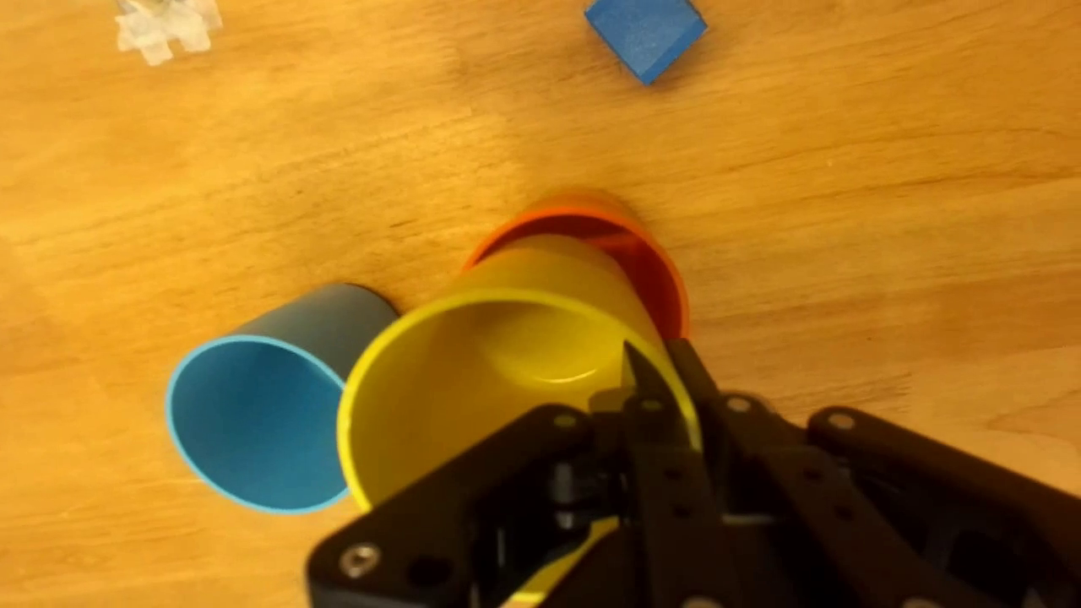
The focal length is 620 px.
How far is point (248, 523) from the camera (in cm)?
36.4
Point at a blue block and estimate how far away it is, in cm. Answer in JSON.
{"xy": [651, 28], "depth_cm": 21.5}
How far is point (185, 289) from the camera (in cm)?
30.7
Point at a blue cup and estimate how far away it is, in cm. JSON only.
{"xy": [257, 382], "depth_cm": 26.9}
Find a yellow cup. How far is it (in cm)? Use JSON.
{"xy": [508, 347], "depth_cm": 21.0}
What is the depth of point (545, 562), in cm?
11.6
